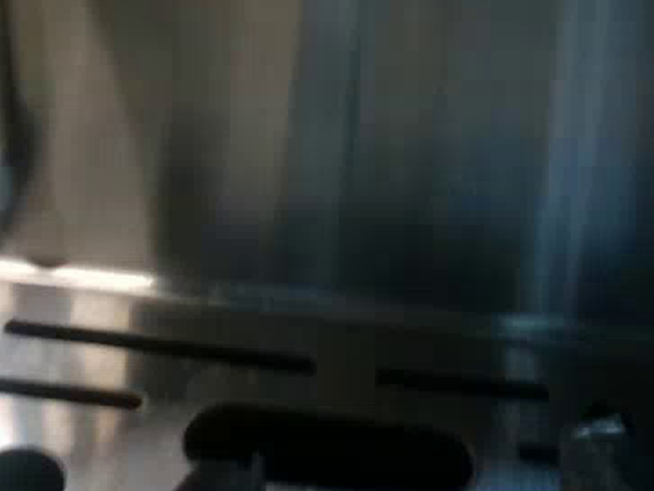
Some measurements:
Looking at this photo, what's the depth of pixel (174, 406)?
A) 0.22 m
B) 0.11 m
A
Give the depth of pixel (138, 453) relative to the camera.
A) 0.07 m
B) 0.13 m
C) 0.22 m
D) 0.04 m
C
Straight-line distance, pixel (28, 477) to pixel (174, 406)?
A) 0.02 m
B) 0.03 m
B
